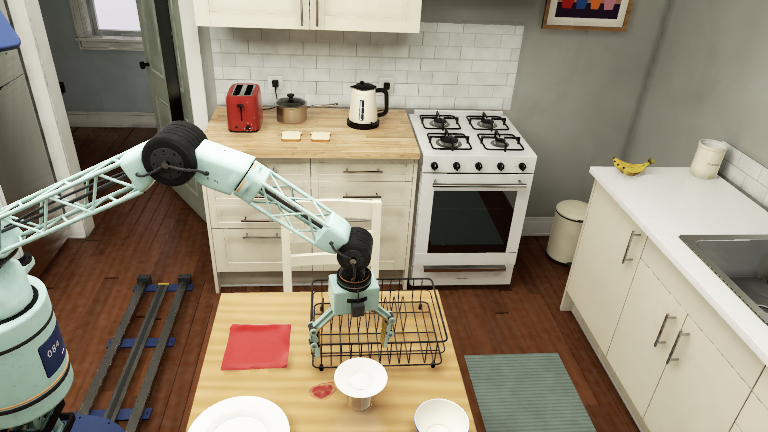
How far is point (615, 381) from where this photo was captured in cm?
271.4

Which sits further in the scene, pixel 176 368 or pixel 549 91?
pixel 549 91

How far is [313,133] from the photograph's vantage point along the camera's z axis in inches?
114.00

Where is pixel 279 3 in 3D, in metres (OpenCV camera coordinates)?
(-0.505, -1.026, 2.680)

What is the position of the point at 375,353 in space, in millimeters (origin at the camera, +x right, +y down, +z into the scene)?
(-27, 444, 1791)

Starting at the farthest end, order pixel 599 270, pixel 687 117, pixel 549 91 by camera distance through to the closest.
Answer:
pixel 549 91 > pixel 687 117 > pixel 599 270

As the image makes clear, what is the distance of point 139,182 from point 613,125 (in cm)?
307.7

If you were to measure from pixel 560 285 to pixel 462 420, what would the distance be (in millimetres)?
2075

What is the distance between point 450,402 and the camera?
1.55 m

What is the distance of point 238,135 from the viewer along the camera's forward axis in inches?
112.43

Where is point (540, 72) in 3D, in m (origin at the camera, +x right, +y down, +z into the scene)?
(0.933, -0.855, 3.307)

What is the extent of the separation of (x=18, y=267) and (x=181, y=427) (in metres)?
1.17

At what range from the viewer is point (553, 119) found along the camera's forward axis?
3.47 m

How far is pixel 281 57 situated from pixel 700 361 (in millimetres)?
2493

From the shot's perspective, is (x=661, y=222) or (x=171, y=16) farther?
(x=171, y=16)

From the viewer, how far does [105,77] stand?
194.86 inches

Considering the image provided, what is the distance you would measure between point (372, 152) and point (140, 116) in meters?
3.29

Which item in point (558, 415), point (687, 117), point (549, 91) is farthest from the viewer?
point (549, 91)

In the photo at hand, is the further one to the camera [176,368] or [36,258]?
[36,258]

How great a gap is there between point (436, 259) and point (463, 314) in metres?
0.34

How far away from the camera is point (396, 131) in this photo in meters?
3.01

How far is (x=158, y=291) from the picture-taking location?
3123 mm

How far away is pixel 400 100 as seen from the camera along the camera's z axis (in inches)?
130.44
